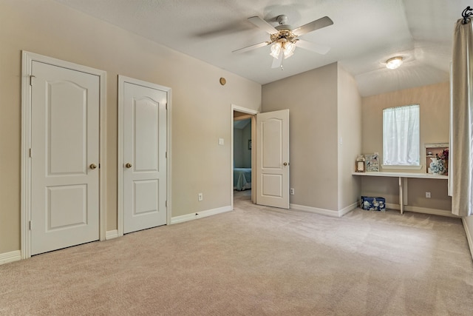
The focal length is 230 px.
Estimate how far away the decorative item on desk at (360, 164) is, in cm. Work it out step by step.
Opposite edges: (360, 154), (359, 172)
True size ≈ 37.1 cm
Size in the image = √((360 − 359)² + (172 − 154)²) = 18 px
Depth = focal length × true size ÷ size in the image = 230 × 37.1 ÷ 18 = 474.1 cm
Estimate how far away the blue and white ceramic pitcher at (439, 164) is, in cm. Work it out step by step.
Opposite edges: (436, 154), (436, 174)
True size ≈ 33.6 cm
Size in the image = 174 − 154 = 20 px
Depth = focal length × true size ÷ size in the image = 230 × 33.6 ÷ 20 = 386.4 cm
